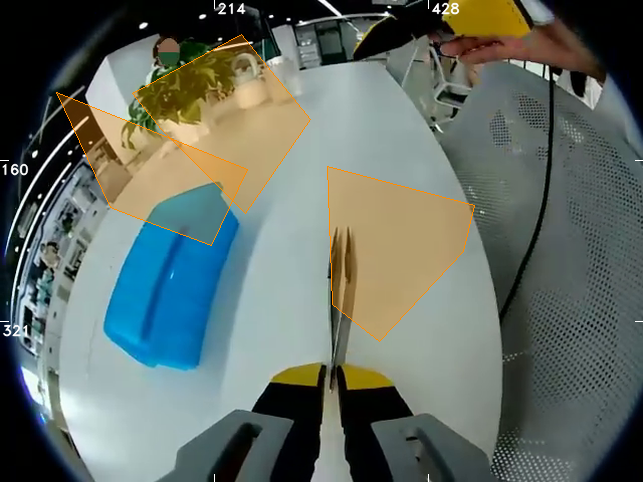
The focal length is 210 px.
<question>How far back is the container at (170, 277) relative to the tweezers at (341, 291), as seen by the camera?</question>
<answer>~1.5 inches.</answer>
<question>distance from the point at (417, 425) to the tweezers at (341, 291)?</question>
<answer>~4.5 inches.</answer>
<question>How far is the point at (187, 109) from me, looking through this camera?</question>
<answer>~13.7 inches.</answer>
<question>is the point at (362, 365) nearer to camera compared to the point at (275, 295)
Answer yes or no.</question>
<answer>Yes.</answer>
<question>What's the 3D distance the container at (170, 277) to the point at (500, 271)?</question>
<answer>~13.4 inches.</answer>
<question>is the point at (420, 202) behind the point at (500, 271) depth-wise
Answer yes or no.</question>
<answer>Yes.</answer>
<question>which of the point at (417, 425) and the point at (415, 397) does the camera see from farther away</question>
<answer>The point at (415, 397).</answer>
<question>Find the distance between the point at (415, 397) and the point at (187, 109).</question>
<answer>~27.1 inches.</answer>
